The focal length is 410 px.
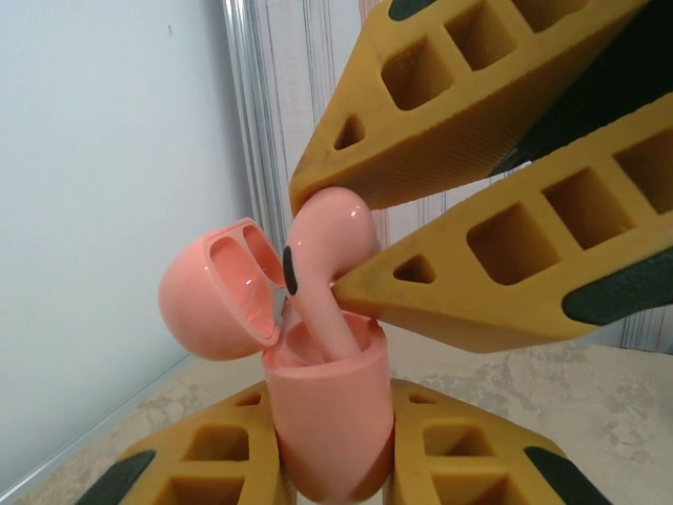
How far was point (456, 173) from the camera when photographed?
0.097m

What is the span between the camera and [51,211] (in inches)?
21.33

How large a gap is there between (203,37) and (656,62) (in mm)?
830

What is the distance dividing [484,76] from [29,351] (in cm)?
65.3

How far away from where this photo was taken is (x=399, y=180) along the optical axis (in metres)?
0.083

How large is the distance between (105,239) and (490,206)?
66.7 centimetres

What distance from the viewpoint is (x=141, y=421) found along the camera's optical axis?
1.780 feet

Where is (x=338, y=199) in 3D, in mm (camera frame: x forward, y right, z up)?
(67, 1, 8)

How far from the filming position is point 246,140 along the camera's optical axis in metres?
0.816

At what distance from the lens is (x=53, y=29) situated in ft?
1.722

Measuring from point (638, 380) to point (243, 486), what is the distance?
645mm

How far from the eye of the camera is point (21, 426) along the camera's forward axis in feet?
1.750

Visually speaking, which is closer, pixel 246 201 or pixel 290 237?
pixel 290 237

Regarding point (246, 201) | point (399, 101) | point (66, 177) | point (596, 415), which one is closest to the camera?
point (399, 101)

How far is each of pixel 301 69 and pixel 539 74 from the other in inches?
29.64

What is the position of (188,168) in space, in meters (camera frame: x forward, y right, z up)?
(0.755, -0.265, 0.149)

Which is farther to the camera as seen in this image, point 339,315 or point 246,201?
point 246,201

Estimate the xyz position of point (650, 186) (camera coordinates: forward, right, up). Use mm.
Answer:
(63, 49, 10)

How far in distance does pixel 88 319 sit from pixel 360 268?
0.660 meters

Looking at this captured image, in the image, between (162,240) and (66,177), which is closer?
(66,177)

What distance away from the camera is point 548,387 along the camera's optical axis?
1.754ft

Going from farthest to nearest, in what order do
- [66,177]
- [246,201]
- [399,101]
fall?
[246,201] > [66,177] > [399,101]

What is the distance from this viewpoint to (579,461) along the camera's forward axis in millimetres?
424
